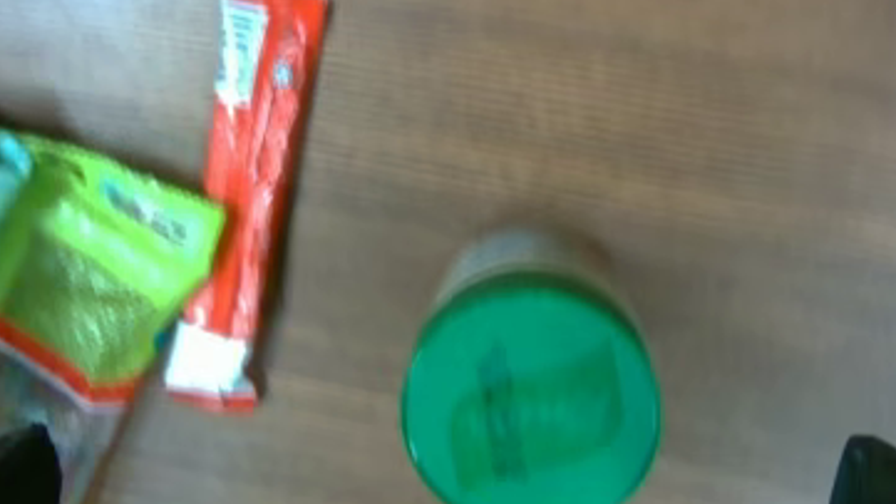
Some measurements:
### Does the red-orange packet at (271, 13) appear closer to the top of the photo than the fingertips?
Yes.

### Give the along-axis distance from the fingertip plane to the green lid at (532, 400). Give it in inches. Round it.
That'd be 3 in.

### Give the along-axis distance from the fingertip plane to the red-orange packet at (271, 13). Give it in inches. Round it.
That'd be 8 in.

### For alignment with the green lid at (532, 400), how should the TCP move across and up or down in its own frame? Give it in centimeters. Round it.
It's 2 cm to the right and 6 cm down in the gripper's frame.

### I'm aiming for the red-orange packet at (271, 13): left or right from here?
That's left.

